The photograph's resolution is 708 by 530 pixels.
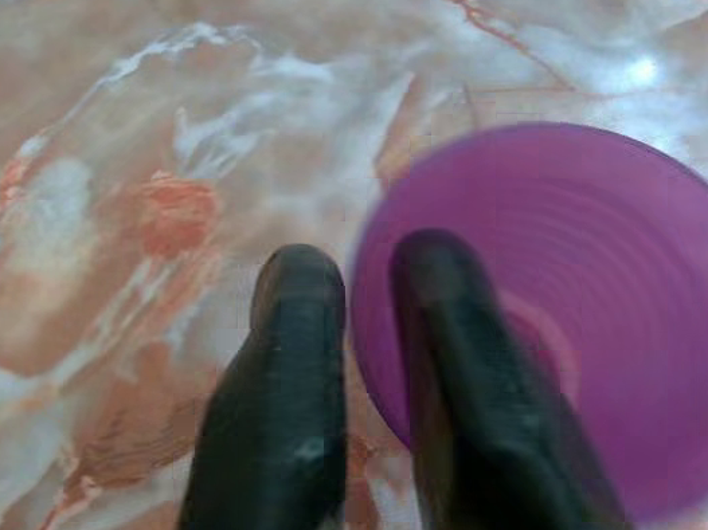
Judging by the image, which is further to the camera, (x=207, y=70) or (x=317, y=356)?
(x=207, y=70)

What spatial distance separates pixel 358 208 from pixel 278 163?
42 mm

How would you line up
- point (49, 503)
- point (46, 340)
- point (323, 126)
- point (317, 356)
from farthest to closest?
1. point (323, 126)
2. point (46, 340)
3. point (49, 503)
4. point (317, 356)

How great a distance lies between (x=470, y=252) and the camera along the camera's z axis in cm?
9.9

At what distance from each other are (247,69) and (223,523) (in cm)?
23.2

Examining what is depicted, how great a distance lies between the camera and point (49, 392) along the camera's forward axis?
0.189m

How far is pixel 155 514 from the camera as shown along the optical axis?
168 mm

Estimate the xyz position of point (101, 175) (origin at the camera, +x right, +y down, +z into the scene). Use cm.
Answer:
(-11.1, -4.0, 23.3)

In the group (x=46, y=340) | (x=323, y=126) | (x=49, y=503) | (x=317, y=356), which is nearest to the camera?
(x=317, y=356)

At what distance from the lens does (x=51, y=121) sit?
25.2cm

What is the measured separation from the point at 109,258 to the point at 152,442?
77mm

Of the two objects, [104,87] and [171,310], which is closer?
[171,310]

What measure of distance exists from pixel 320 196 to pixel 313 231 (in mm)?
16

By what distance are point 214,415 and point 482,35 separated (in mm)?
237

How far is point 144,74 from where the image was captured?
262 mm

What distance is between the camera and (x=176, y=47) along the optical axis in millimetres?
270

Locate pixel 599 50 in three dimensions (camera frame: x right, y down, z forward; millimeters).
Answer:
(109, -96, 245)

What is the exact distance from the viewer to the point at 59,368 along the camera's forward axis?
0.632 feet

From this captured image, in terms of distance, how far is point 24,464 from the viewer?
6.98 inches

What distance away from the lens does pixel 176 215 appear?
22.0 centimetres

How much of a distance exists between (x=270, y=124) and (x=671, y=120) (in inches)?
6.51

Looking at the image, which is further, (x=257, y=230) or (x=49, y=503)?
(x=257, y=230)

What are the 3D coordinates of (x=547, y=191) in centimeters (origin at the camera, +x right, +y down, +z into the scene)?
(4.2, -1.6, 12.1)
